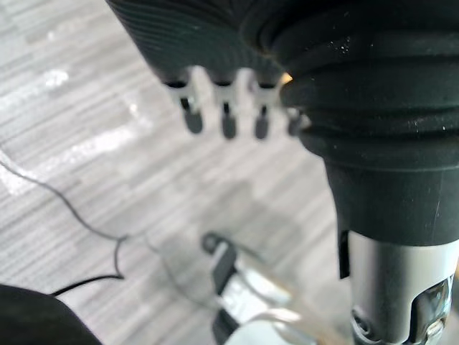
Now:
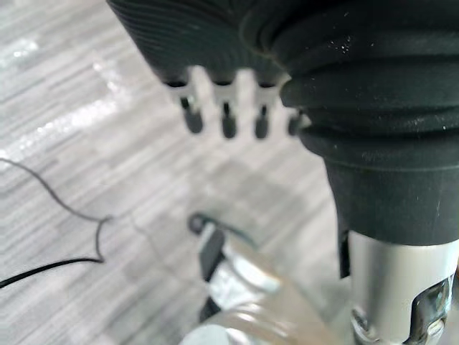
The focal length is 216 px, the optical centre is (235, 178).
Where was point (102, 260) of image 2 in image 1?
[120, 277]
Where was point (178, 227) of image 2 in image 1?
[191, 247]
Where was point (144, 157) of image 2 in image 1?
[161, 178]
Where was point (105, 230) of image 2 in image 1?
[123, 248]
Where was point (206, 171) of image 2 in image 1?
[217, 194]
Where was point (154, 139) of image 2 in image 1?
[171, 162]
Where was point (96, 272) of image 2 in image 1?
[111, 290]
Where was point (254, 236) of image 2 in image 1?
[265, 258]
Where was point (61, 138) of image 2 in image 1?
[85, 160]
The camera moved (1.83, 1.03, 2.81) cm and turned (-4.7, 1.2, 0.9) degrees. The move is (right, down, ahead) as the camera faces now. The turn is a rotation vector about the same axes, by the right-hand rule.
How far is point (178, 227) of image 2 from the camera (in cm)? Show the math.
Same point in image 1: (191, 247)
Lens distortion: small
With the camera's turn undone = (191, 247) rotated by (4.7, -1.2, -0.9) degrees = (188, 229)
Disparity in x = 188 - 178 = 10 px
Pixels from centre = 188 - 235 = -47 px
Depth = (focal length * move right - pixels from centre * move ahead) / disparity = (216 * 1.83 - (-47) * 2.81) / 10 = (395.28 - (-132.07)) / 10 = 527.35 / 10 = 52.7 cm
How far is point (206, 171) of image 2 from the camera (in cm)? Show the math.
Same point in image 1: (217, 194)
Lens distortion: small
With the camera's turn undone = (217, 194) rotated by (4.7, -1.2, -0.9) degrees = (213, 177)
Disparity in x = 213 - 206 = 7 px, too small to triangulate
Estimated depth: about 56.2 cm
